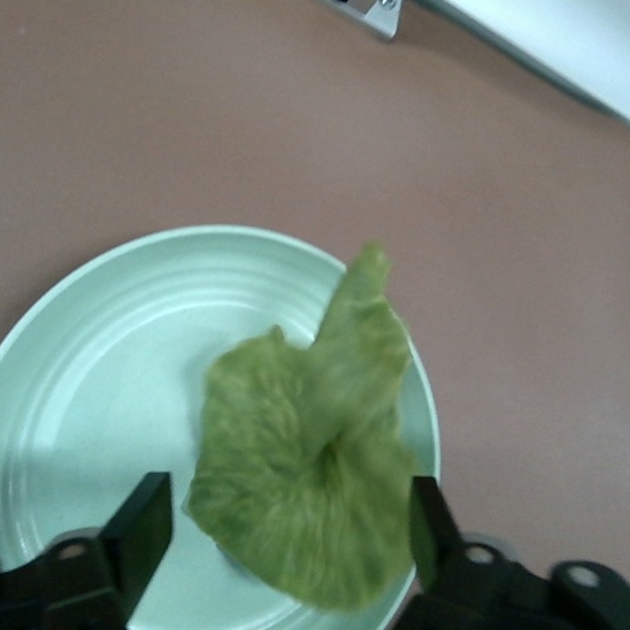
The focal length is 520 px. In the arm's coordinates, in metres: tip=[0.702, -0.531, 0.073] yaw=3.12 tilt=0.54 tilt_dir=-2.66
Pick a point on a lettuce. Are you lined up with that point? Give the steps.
Lettuce: pixel (300, 489)
Where the gripper would land: (248, 490)
Gap right in the image ≈ 0.019 m
Gap up in the image ≈ -0.001 m
Image right, in the arm's axes = (cos(yaw), sin(yaw)) = (cos(3.12), sin(3.12)) = (-1.000, 0.022)
Image up, in the arm's axes = (-sin(yaw), cos(yaw)) = (-0.022, -1.000)
Move = gap right × image right + gap up × image up = 0.019 × (-1.000, 0.022) + (-0.001) × (-0.022, -1.000) = (-0.019, 0.001) m
Goal = tip + move = (0.702, -0.531) + (-0.019, 0.001) = (0.683, -0.530) m
Length of the move = √((-0.019)² + 0.001²) = 0.019 m
Lined up (within 0.02 m)? 0.019 < 0.02, so yes
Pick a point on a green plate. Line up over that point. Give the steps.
Green plate: pixel (85, 405)
Where the gripper would land: (248, 490)
Gap right in the image ≈ -0.058 m
Gap up in the image ≈ 0.034 m
Image right, in the arm's axes = (cos(yaw), sin(yaw)) = (cos(3.12), sin(3.12)) = (-1.000, 0.022)
Image up, in the arm's axes = (-sin(yaw), cos(yaw)) = (-0.022, -1.000)
Move = gap right × image right + gap up × image up = -0.058 × (-1.000, 0.022) + 0.034 × (-0.022, -1.000) = (0.057, -0.035) m
Goal = tip + move = (0.702, -0.531) + (0.057, -0.035) = (0.759, -0.566) m
Length of the move = √(0.057² + (-0.035)²) = 0.067 m
Lined up before the move (within 0.02 m)? 0.067 ≥ 0.02, so no
